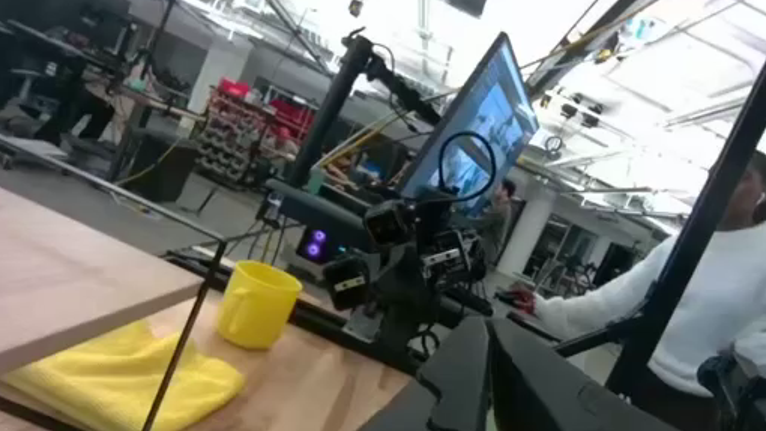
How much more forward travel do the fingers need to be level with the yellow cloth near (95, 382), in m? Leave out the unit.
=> 0.229
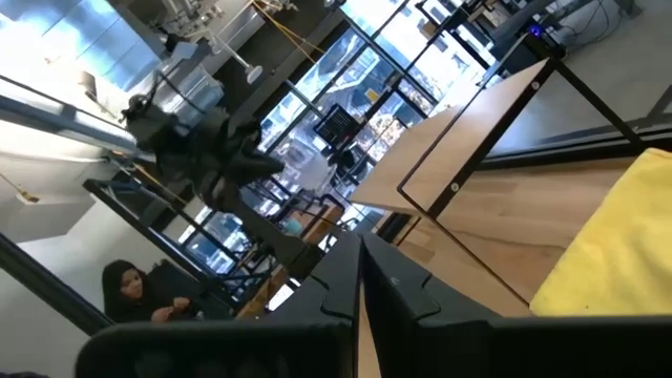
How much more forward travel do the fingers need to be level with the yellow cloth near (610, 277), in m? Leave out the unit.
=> 0.135
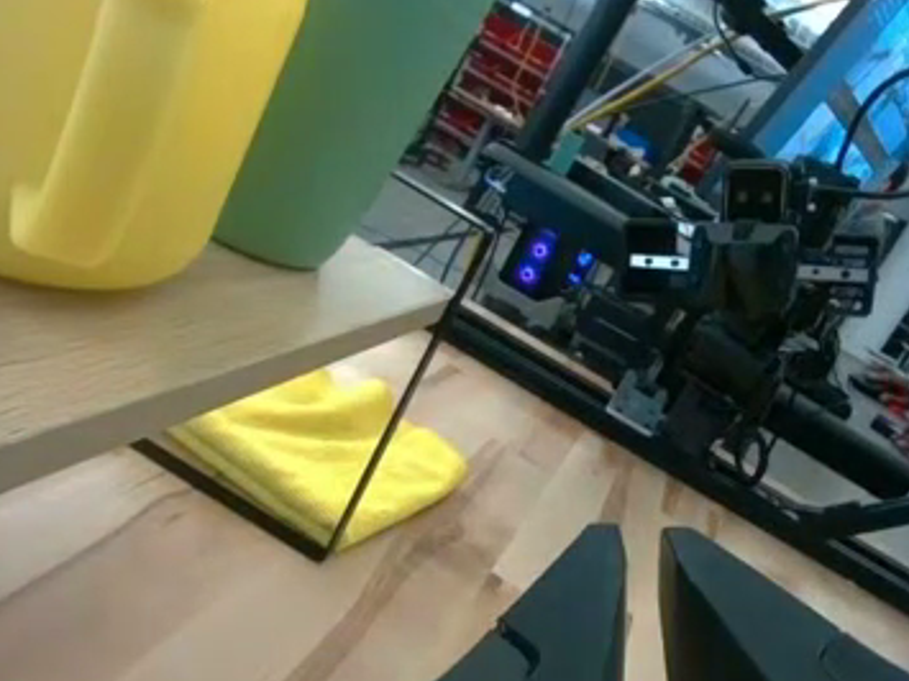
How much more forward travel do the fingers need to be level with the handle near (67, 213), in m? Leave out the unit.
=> 0.060
